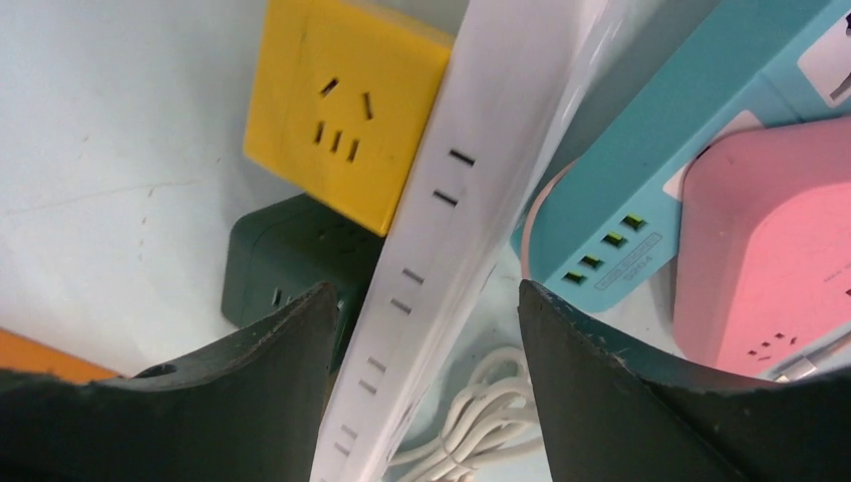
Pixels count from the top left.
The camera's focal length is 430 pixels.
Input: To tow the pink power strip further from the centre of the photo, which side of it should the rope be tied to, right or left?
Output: Right
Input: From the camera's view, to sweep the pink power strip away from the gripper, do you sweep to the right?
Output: Yes
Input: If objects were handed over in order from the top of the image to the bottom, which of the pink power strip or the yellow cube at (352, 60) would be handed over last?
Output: The pink power strip
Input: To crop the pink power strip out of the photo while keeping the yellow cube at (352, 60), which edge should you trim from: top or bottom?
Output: Bottom
